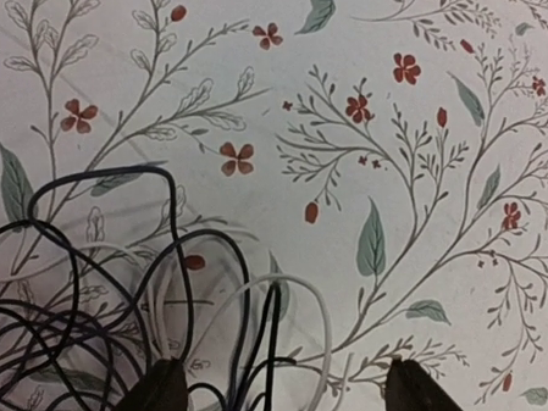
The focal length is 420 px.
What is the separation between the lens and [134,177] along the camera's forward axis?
0.478 feet

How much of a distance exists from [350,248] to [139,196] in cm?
8.5

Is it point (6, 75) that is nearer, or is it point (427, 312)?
point (6, 75)

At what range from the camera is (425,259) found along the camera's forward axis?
0.178 meters

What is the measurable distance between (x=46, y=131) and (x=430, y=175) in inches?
6.41

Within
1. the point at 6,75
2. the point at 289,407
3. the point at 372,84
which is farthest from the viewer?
the point at 372,84

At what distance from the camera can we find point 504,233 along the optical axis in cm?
19.3

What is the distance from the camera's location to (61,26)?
0.140 meters

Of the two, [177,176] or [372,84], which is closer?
[177,176]

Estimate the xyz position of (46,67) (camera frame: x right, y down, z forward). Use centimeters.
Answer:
(-8.8, -5.1, 13.7)

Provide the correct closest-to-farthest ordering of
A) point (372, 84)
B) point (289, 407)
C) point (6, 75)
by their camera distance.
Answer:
1. point (6, 75)
2. point (289, 407)
3. point (372, 84)

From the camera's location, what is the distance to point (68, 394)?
12.9 cm

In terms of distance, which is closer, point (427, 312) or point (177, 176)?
point (177, 176)

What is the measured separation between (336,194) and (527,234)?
120 millimetres

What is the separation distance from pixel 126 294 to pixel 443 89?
169 mm

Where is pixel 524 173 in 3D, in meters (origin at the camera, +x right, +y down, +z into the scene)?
(0.138, -0.015, 0.201)

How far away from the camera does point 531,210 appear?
0.201 m

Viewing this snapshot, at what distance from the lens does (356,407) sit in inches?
6.44

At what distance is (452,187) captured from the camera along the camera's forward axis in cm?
18.5

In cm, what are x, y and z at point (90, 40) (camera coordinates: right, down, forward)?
(-7.2, -6.3, 14.3)

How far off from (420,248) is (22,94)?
0.580ft

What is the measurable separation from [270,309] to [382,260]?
0.171 feet

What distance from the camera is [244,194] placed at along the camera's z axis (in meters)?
0.157
